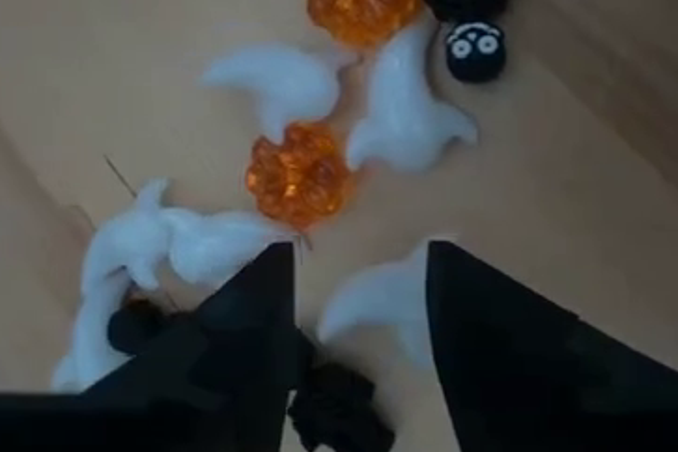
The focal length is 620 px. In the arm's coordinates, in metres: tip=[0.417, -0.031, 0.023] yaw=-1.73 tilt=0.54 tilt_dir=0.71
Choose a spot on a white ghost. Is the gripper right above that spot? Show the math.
White ghost: at (406, 127)
Going straight down, the gripper lands at: (399, 238)
Gap right in the picture ≈ 0.004 m
Gap up in the picture ≈ 0.024 m
Picture right, in the arm's axes = (cos(yaw), sin(yaw)) = (cos(-1.73), sin(-1.73)) = (-0.159, -0.987)
Picture up, in the arm's axes = (-sin(yaw), cos(yaw)) = (0.987, -0.159)
Move = gap right × picture right + gap up × picture up = 0.004 × (-0.159, -0.987) + 0.024 × (0.987, -0.159) = (0.023, -0.008) m
Target = tip + move = (0.417, -0.031) + (0.023, -0.008) = (0.440, -0.039) m
Length of the move = √(0.023² + (-0.008)²) = 0.024 m
Lined up (within 0.02 m)? 0.024 ≥ 0.02, so no
